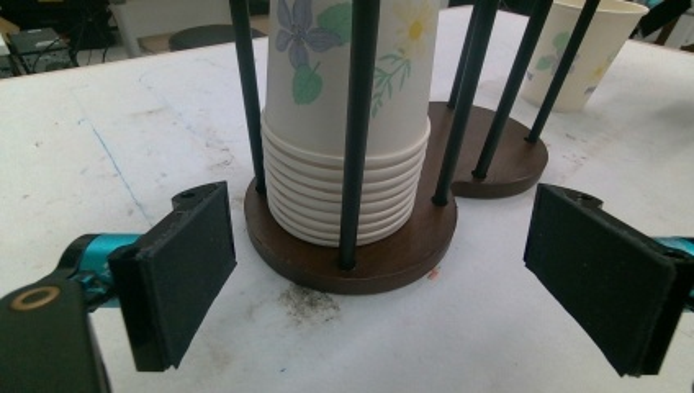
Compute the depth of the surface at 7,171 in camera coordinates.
I'd estimate 20 cm.
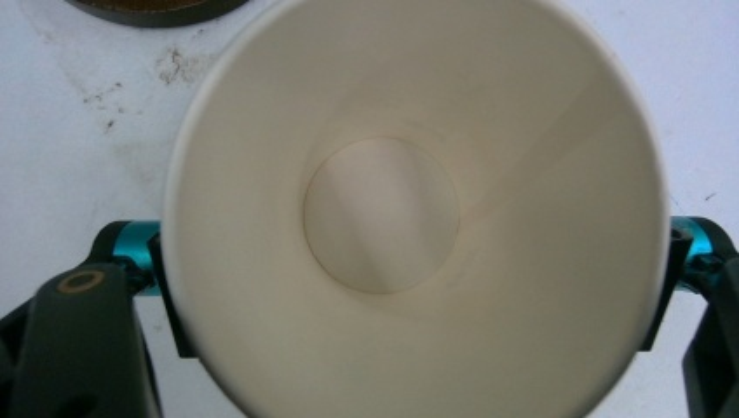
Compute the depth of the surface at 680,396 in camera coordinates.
I'd estimate 14 cm.
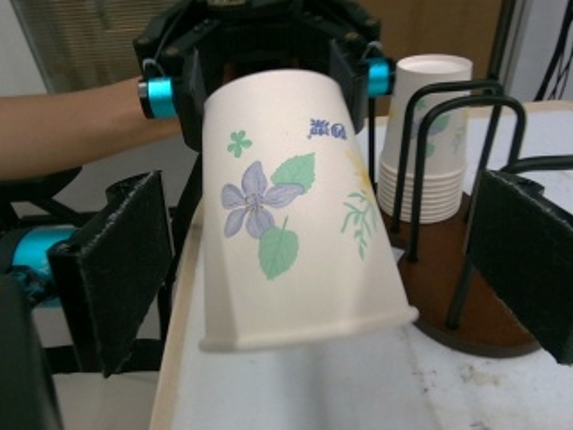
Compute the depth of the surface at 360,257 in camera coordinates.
I'd estimate 11 cm.
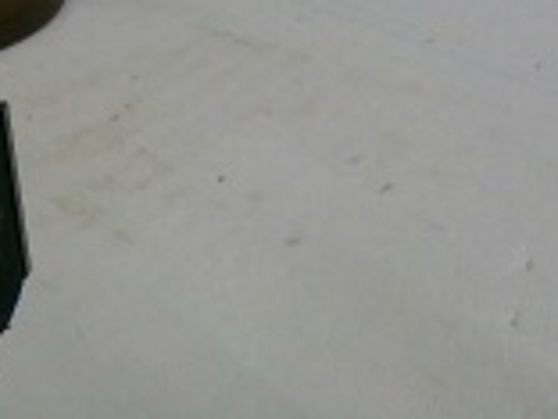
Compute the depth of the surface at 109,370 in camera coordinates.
I'd estimate 16 cm.
